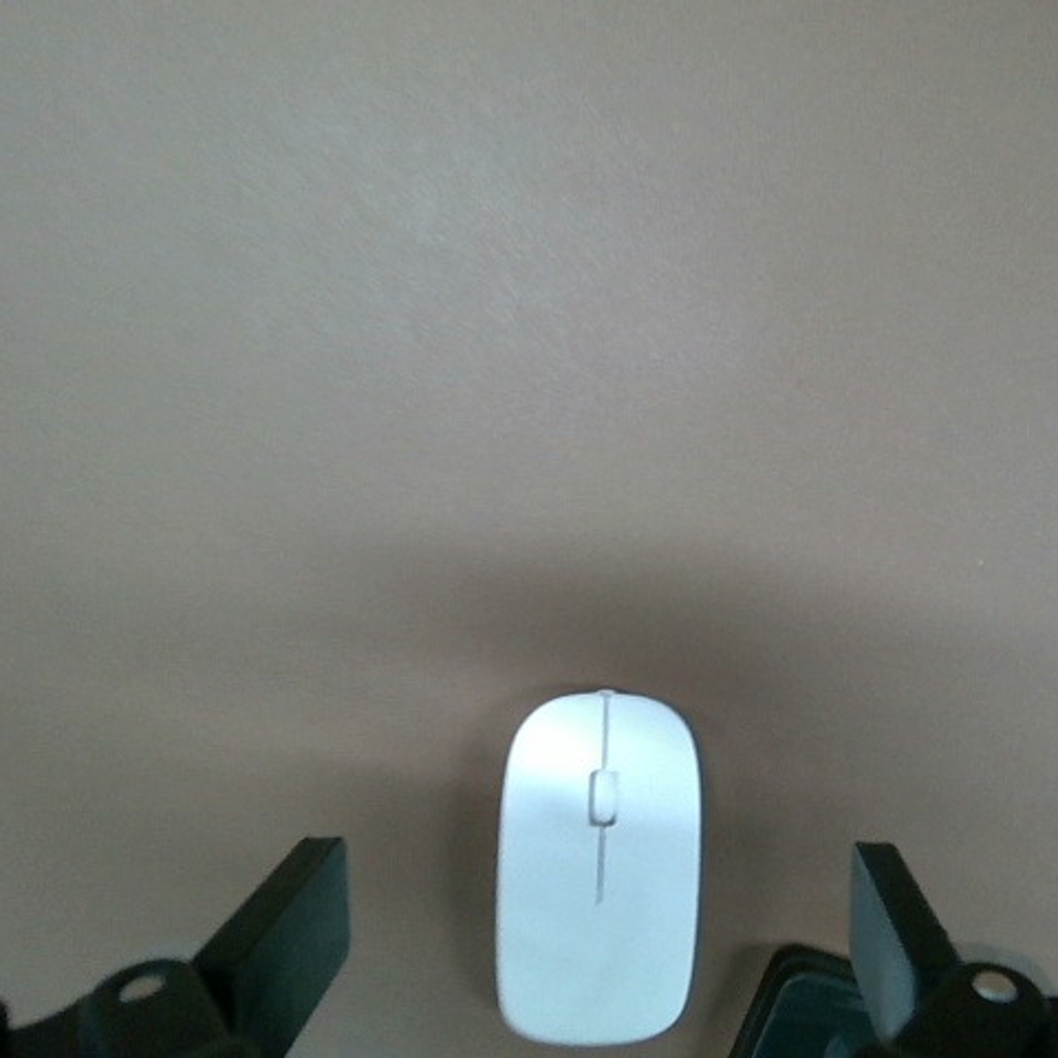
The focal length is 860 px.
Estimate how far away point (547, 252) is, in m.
0.244
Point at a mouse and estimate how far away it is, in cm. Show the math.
Pixel: (600, 794)
Endpoints: (499, 867), (699, 867)
Size in the image = 699 − 499 = 200 px
True size ≈ 5.8 cm
Distance = focal length × true size / size in the image = 860 × 5.8 / 200 = 24.9 cm
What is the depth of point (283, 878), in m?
0.133
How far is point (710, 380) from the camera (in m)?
0.252
